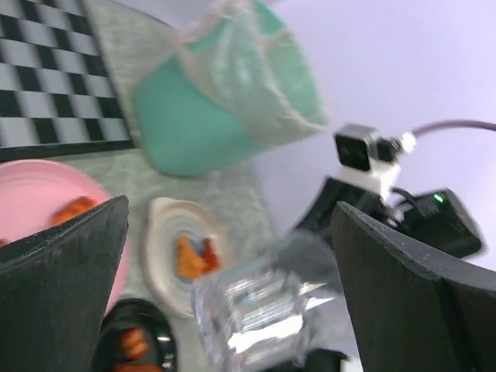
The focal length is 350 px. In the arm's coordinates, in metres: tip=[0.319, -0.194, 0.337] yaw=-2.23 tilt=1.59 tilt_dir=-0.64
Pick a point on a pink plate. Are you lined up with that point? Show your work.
Pink plate: pixel (15, 197)
Where the gripper would land if it went straight down: left of the image
Gap right in the image ≈ -0.002 m
Gap up in the image ≈ 0.136 m
Image right, in the arm's axes = (cos(yaw), sin(yaw)) = (cos(-2.23), sin(-2.23)) = (-0.612, -0.790)
Image up, in the arm's axes = (-sin(yaw), cos(yaw)) = (0.790, -0.612)
Move = gap right · image right + gap up · image up = -0.002 · (-0.612, -0.790) + 0.136 · (0.790, -0.612) = (0.109, -0.082) m
Goal = tip + move = (0.319, -0.194) + (0.109, -0.082) = (0.428, -0.276) m
Distance to move = √(0.109² + (-0.082)²) = 0.136 m
Lined up (within 0.02 m)? 0.136 ≥ 0.02, so no
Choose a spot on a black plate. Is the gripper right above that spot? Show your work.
Black plate: pixel (134, 312)
Where the gripper would land if it went straight down: left of the image
Gap right in the image ≈ 0.184 m
Gap up in the image ≈ 0.063 m
Image right, in the arm's axes = (cos(yaw), sin(yaw)) = (cos(-2.23), sin(-2.23)) = (-0.612, -0.790)
Image up, in the arm's axes = (-sin(yaw), cos(yaw)) = (0.790, -0.612)
Move = gap right · image right + gap up · image up = 0.184 · (-0.612, -0.790) + 0.063 · (0.790, -0.612) = (-0.063, -0.184) m
Goal = tip + move = (0.319, -0.194) + (-0.063, -0.184) = (0.256, -0.378) m
Distance to move = √((-0.063)² + (-0.184)²) = 0.194 m
Lined up (within 0.02 m)? 0.194 ≥ 0.02, so no
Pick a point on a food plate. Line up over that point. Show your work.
Food plate: pixel (173, 218)
Where the gripper would land if it went straight down: left of the image
Gap right in the image ≈ 0.221 m
Gap up in the image ≈ 0.223 m
Image right, in the arm's axes = (cos(yaw), sin(yaw)) = (cos(-2.23), sin(-2.23)) = (-0.612, -0.790)
Image up, in the arm's axes = (-sin(yaw), cos(yaw)) = (0.790, -0.612)
Move = gap right · image right + gap up · image up = 0.221 · (-0.612, -0.790) + 0.223 · (0.790, -0.612) = (0.041, -0.311) m
Goal = tip + move = (0.319, -0.194) + (0.041, -0.311) = (0.360, -0.505) m
Distance to move = √(0.041² + (-0.311)²) = 0.314 m
Lined up already (within 0.02 m)? 0.314 ≥ 0.02, so no
